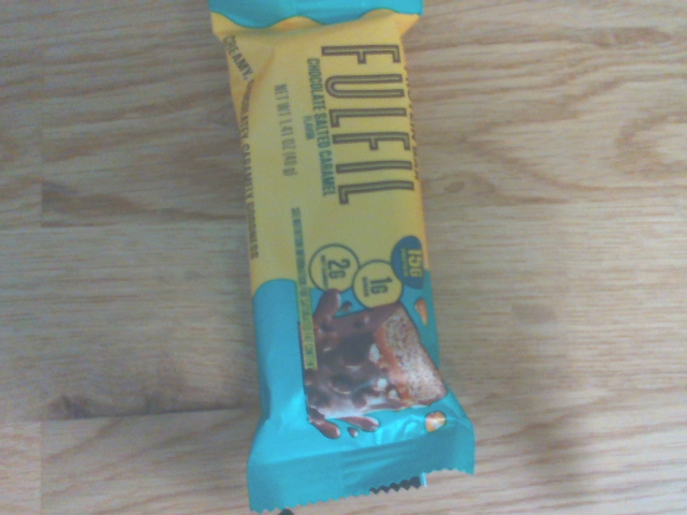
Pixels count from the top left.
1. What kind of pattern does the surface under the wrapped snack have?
Wood grain
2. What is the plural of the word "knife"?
Knives
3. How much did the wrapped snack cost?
Can't tell from the photo
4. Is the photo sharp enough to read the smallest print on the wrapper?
No, the image is soft and grainy, so the smallest print is blurred.
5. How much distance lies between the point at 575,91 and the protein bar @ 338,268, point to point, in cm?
8.8
